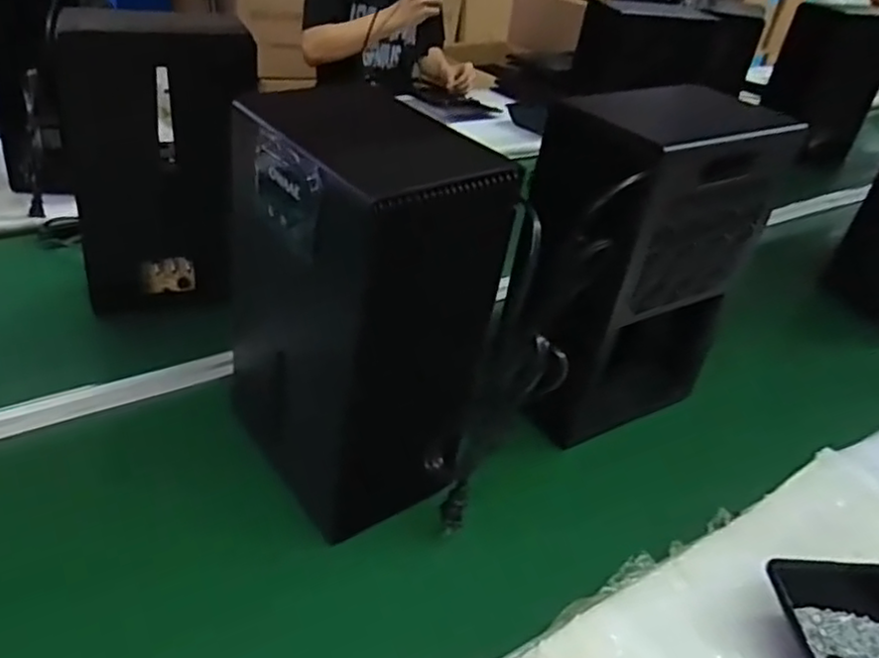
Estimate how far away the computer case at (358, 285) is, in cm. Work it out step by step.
Edges: (340, 85), (340, 543)
True size ≈ 40.0 cm
Apparent size = 543 − 85 = 458 px
Focal length ≈ 680 px
Depth = focal length × true size ÷ apparent size = 680 × 40.0 ÷ 458 = 59.4 cm
